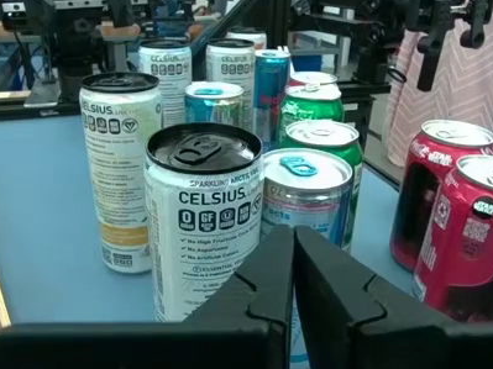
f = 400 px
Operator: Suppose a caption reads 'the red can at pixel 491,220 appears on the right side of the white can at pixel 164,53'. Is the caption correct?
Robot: Yes.
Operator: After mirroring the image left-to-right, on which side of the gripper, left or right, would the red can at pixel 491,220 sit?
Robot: Left.
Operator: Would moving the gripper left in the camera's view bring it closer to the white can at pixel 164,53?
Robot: Yes.
